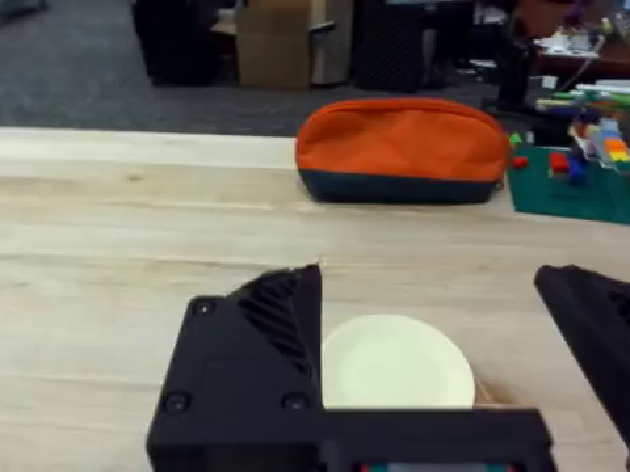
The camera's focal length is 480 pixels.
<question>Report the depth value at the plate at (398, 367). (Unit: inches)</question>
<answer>14.0</answer>
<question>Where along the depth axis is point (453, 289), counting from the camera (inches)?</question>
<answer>16.8</answer>
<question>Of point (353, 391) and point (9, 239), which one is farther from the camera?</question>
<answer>point (9, 239)</answer>
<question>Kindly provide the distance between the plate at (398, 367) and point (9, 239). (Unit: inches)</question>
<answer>15.7</answer>
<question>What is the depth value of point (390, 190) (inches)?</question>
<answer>20.7</answer>
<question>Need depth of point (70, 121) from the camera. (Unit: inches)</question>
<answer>105.8</answer>
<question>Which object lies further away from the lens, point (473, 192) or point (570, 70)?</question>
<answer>point (570, 70)</answer>
